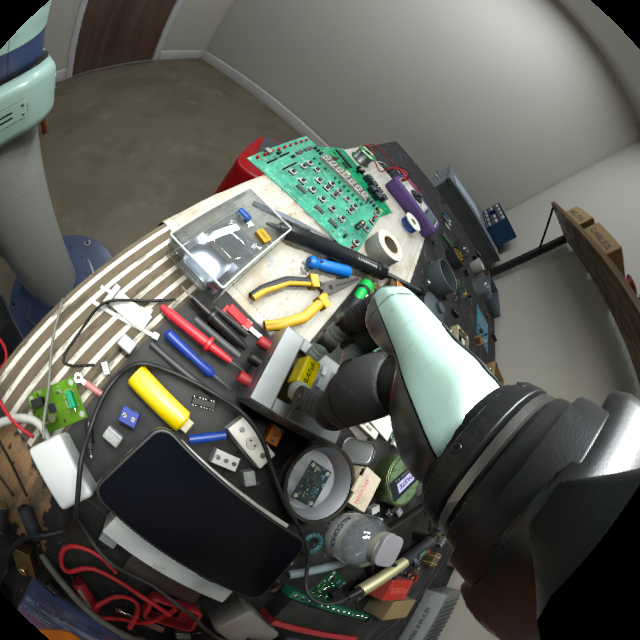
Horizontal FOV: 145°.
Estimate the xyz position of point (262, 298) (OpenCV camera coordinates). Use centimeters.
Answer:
(-6.1, -2.3, 26.1)

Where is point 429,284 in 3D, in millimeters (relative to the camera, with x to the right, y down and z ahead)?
(233, -75, 499)

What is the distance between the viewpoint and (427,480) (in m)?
0.062

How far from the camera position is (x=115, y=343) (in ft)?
0.524

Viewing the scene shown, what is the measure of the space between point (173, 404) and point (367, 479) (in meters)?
0.210

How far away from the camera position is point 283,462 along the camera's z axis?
0.714 ft

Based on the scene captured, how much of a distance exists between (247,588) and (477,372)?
231 millimetres

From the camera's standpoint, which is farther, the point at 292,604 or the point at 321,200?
the point at 321,200

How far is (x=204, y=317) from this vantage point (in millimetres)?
217

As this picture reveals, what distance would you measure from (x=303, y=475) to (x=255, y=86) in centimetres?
266.4

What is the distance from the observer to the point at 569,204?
2.751 ft

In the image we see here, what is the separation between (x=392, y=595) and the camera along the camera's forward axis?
176mm

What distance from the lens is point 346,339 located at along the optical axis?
0.184 meters

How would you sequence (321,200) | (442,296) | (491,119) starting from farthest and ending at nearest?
1. (491,119)
2. (442,296)
3. (321,200)

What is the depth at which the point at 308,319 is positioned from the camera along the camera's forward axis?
10.87 inches

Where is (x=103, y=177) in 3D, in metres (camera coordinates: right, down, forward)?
(-0.996, -0.656, 0.722)

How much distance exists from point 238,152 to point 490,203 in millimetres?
1795

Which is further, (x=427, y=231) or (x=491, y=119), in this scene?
(x=491, y=119)

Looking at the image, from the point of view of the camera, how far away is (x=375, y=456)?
286 millimetres

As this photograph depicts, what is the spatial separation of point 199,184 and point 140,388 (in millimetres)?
1238

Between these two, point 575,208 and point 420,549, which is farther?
point 575,208

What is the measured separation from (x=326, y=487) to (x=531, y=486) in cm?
25.1

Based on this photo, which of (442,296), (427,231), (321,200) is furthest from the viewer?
(427,231)
